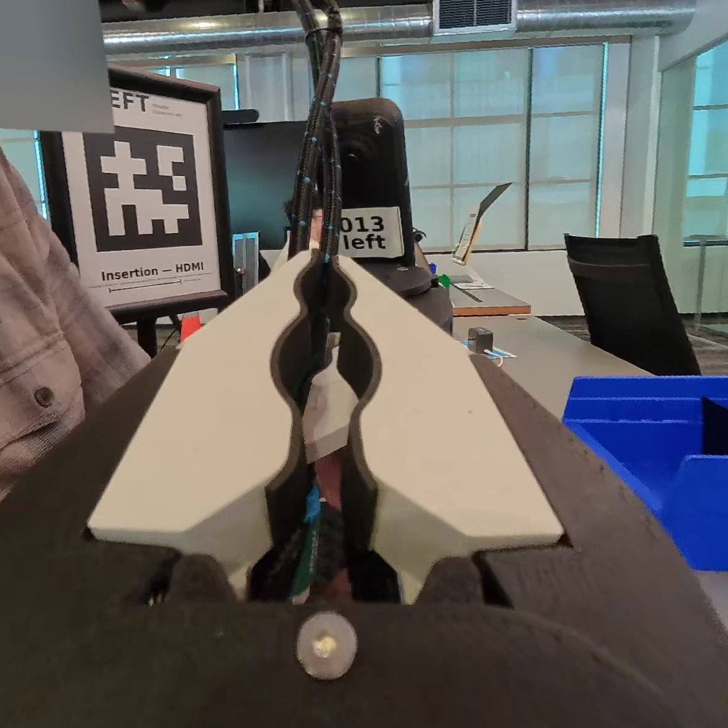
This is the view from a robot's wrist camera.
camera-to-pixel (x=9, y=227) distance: 31.0 cm.
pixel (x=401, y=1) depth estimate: 433.5 cm.
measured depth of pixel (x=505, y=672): 5.3 cm.
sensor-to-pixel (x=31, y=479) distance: 6.9 cm.
